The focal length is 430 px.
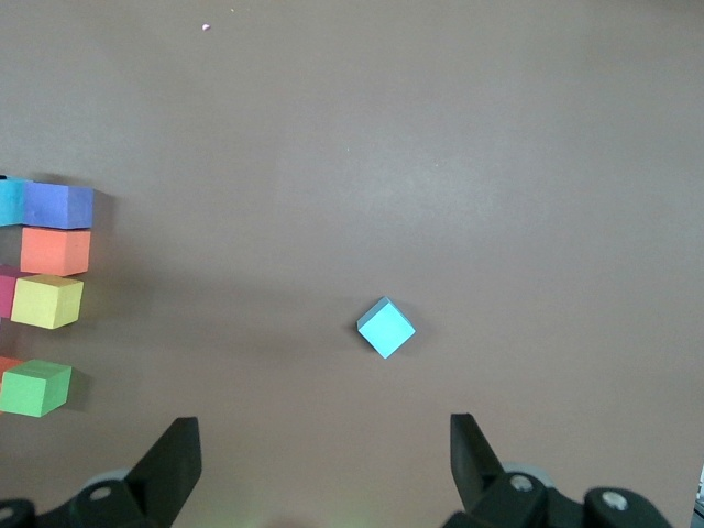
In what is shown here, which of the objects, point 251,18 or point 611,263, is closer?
point 251,18

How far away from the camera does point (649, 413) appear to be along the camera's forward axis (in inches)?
27.41

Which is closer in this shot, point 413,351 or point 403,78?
point 403,78

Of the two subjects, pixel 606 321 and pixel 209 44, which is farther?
pixel 606 321

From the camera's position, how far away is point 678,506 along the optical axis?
2.341 ft

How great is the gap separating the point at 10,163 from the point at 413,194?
606 mm

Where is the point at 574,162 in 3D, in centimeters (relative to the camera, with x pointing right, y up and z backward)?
(33.9, 15.9, -65.1)

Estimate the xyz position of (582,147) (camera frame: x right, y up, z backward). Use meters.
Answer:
(0.350, 0.181, -0.649)

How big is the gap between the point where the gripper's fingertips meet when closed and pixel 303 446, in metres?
0.577

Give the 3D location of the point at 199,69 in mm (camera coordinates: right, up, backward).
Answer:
(-228, 289, -623)

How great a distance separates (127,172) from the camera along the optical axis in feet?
2.086

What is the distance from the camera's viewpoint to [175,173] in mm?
638

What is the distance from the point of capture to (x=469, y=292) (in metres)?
0.668

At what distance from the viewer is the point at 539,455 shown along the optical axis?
69.9 cm

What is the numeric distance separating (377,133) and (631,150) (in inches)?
15.50

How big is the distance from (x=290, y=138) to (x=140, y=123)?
8.85 inches

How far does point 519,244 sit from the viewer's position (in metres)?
0.662

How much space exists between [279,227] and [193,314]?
0.192 m

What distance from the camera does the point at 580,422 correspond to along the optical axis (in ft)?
2.280

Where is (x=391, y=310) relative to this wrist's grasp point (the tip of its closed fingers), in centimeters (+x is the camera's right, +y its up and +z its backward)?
(6.3, -0.4, -44.5)

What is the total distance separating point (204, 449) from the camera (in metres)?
0.684

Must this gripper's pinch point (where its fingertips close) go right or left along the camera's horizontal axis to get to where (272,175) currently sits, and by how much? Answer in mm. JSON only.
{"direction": "left", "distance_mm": 113}

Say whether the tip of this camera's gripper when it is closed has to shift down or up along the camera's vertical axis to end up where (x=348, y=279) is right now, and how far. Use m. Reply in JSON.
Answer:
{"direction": "up", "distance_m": 0.038}

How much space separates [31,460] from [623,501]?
864mm

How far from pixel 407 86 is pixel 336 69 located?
109mm
